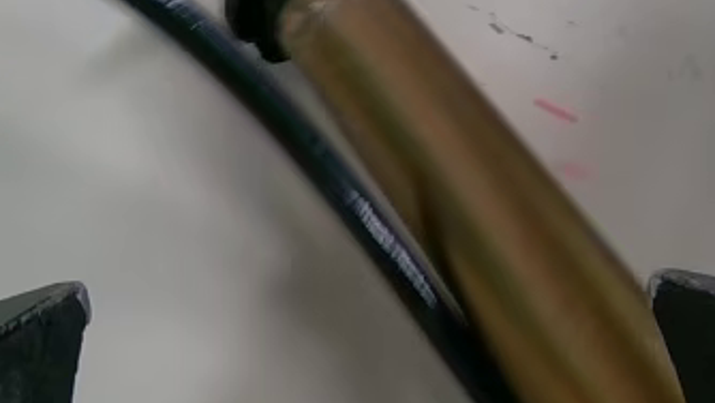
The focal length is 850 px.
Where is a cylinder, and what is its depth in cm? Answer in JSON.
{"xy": [504, 226], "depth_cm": 14.9}
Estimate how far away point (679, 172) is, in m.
0.213
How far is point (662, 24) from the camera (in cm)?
24.9
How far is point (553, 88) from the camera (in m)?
0.224
